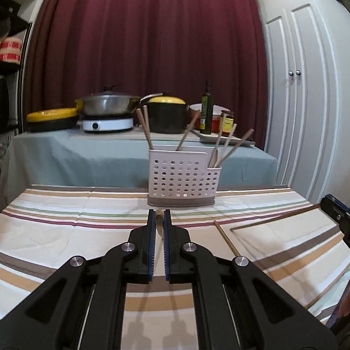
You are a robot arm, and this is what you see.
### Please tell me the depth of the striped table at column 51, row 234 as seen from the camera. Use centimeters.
It's about 26.1 cm away.

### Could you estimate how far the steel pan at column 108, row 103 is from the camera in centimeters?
59.4 cm.

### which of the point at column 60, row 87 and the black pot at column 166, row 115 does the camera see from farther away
The point at column 60, row 87, by depth.

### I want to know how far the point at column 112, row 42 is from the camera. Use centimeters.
79.8 cm from the camera.

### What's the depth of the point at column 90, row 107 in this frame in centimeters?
Looks like 58.8 cm.

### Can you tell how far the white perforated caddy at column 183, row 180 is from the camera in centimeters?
The camera is 40.5 cm from the white perforated caddy at column 183, row 180.

